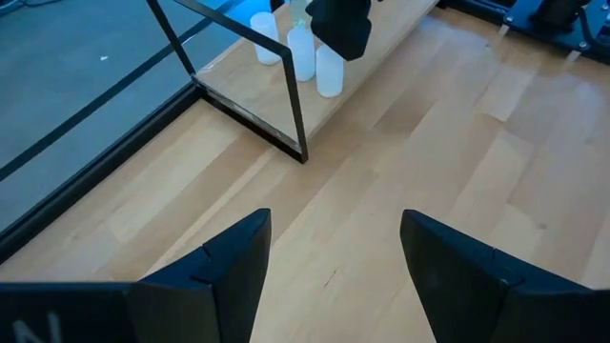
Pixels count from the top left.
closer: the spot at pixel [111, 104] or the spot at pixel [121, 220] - The spot at pixel [121, 220]
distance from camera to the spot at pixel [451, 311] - 75 millimeters
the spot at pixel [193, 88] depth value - 459 millimeters
